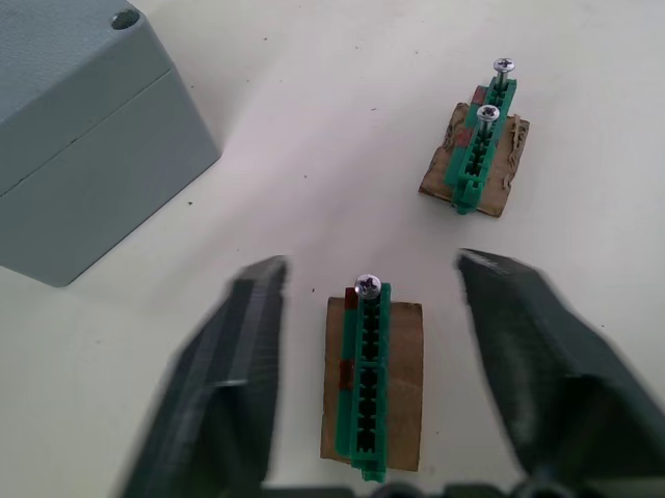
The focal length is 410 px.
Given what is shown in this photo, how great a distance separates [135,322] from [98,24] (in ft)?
0.28

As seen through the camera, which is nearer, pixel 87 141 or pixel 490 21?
pixel 87 141

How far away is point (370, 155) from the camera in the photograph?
0.15 meters

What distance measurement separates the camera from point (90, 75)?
0.10 meters

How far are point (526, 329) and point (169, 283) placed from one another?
0.11m

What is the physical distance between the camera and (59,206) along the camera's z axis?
116 mm

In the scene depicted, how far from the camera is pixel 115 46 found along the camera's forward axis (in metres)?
0.10

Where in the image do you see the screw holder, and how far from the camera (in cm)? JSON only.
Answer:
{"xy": [371, 389], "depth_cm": 10.1}

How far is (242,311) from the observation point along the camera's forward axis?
7.2cm

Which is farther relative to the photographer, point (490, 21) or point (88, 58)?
point (490, 21)

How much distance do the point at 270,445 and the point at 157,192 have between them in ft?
0.33

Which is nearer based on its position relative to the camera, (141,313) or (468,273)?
(468,273)

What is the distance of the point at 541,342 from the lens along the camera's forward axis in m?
0.07

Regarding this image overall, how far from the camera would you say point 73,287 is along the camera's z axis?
0.14 m

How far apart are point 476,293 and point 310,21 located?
148mm

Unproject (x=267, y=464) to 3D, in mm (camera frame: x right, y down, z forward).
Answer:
(-11, 37, 70)

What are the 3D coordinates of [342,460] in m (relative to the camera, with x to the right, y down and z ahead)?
(0.003, 0.056, 0.108)

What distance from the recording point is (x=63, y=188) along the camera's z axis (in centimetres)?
11.3
